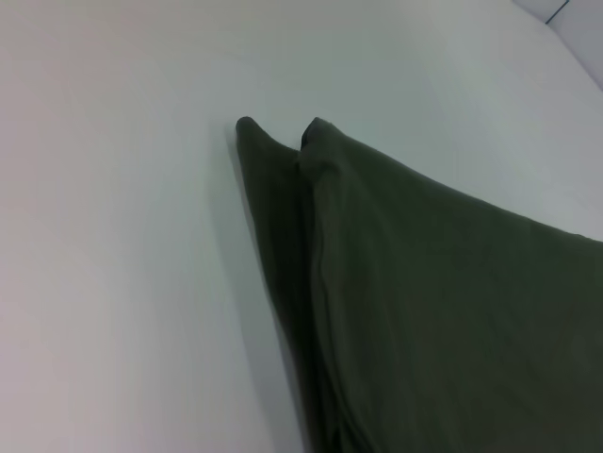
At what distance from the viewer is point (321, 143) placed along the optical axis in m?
0.31

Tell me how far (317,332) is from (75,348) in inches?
4.02

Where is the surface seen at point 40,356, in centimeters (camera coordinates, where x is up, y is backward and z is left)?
(-4.0, -18.3, 8.0)

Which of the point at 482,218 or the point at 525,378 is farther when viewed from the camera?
the point at 482,218

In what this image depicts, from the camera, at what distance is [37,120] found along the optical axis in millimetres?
244

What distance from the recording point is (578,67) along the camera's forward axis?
3.314ft

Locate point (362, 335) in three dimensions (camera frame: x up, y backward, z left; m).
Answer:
(-0.048, -0.263, -0.031)

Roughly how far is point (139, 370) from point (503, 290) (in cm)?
25.3

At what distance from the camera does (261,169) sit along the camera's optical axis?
0.30m

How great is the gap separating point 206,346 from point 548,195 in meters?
0.43

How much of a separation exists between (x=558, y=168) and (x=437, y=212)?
0.976ft

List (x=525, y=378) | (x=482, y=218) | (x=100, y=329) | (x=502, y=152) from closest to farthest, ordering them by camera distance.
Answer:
1. (x=100, y=329)
2. (x=525, y=378)
3. (x=482, y=218)
4. (x=502, y=152)

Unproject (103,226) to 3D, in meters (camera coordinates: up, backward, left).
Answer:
(0.002, -0.229, 0.076)

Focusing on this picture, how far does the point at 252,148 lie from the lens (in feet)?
1.01

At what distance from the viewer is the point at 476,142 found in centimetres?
52.0

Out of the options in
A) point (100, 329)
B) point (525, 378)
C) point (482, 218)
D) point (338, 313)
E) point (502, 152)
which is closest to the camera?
point (100, 329)

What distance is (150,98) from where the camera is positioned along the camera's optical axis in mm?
296

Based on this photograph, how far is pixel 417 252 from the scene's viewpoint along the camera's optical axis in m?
0.34

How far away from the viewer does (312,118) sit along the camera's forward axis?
379 mm

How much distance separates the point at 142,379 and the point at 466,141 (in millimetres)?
397

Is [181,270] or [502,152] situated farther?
[502,152]

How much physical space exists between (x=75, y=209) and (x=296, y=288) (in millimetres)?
102

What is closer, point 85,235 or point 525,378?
point 85,235
